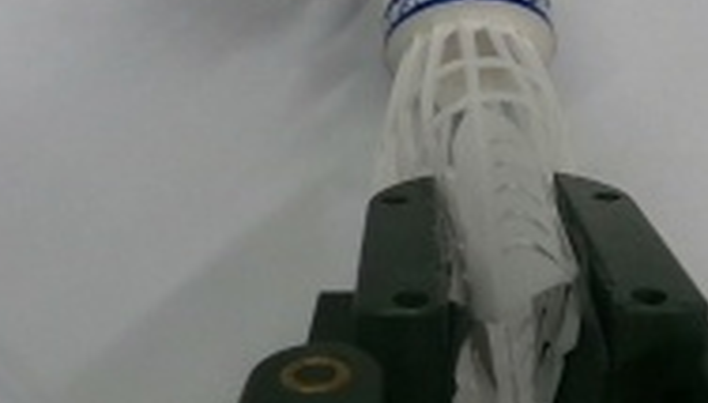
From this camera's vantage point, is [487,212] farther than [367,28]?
No

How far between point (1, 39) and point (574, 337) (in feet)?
0.376

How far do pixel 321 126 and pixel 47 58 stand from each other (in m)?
0.049

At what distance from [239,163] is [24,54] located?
0.139ft

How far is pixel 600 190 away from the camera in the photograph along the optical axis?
101 millimetres

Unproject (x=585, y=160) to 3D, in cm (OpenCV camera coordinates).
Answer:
(4.1, -0.7, 14.1)

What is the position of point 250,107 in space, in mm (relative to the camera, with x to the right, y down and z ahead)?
(-17, -16, 147)

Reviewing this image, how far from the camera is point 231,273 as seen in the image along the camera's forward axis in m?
0.143

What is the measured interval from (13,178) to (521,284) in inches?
3.81

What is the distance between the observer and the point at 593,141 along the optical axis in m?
0.141

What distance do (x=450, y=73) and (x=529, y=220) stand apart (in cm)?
2.4

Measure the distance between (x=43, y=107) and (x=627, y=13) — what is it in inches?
4.07

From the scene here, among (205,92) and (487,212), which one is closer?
(487,212)

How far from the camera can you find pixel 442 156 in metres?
0.102

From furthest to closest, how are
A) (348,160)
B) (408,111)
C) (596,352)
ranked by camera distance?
1. (348,160)
2. (408,111)
3. (596,352)

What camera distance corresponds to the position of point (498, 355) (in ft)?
0.303

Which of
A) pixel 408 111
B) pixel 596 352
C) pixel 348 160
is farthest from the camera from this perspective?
pixel 348 160

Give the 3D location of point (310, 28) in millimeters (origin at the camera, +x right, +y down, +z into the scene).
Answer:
(-7, -30, 148)

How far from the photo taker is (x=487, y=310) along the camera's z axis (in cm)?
9.3

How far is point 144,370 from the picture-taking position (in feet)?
0.463

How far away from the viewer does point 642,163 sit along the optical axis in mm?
140

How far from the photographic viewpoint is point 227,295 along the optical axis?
14.2 centimetres
